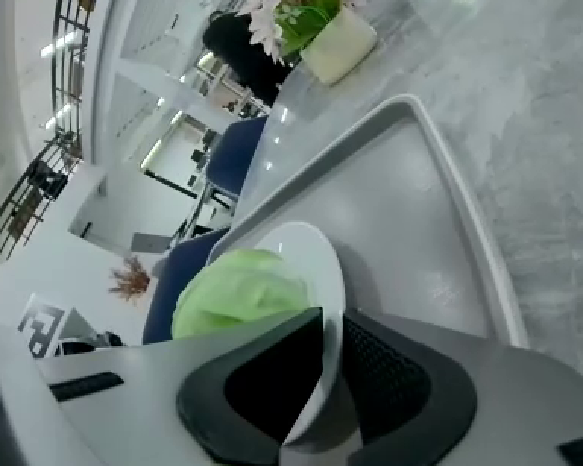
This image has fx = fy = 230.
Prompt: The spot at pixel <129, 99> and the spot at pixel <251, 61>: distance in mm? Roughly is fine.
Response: 3352 mm.

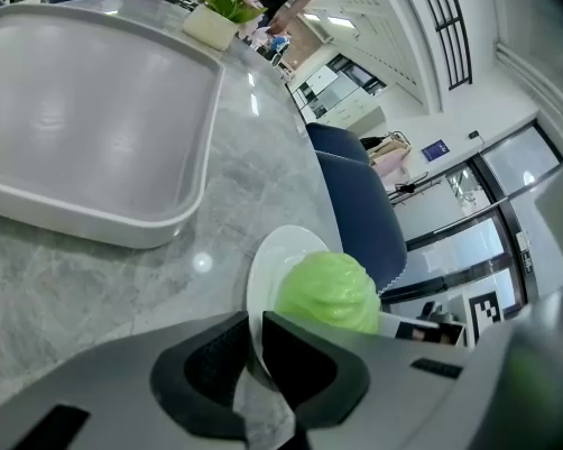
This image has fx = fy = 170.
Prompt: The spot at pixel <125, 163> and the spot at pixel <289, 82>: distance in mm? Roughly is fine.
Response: 7667 mm.

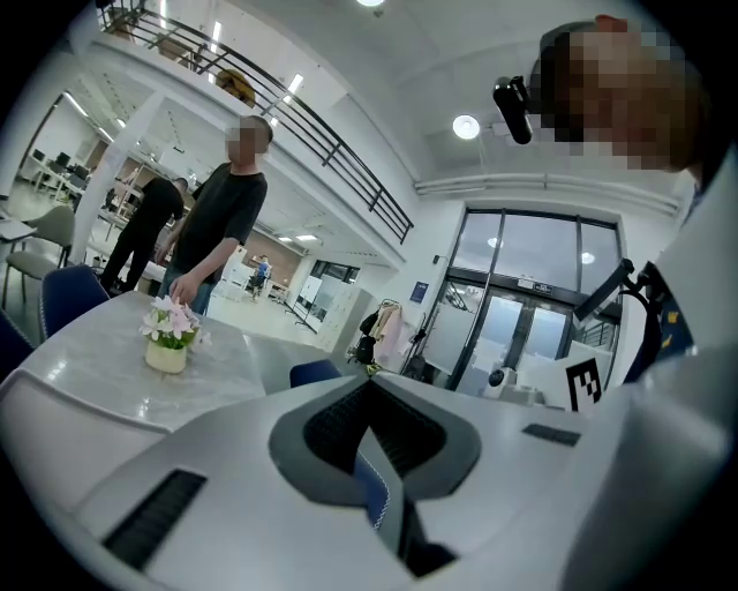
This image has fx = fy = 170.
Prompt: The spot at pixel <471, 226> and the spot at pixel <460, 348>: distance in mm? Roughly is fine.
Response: 2867 mm.

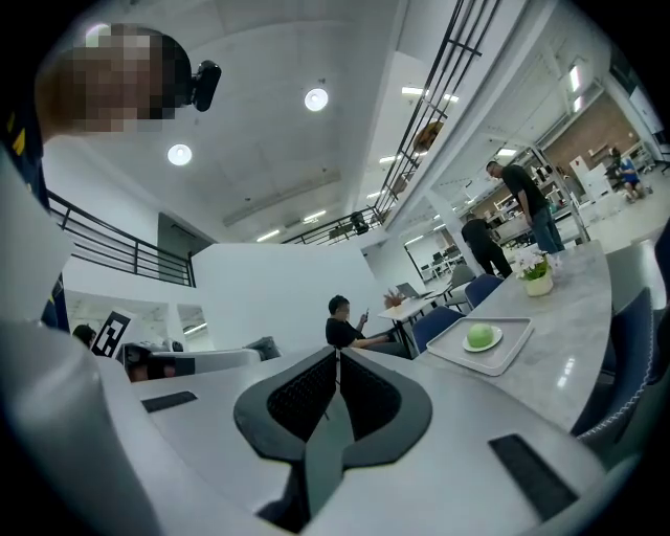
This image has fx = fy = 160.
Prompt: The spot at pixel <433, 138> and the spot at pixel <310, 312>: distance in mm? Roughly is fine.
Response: 4677 mm.

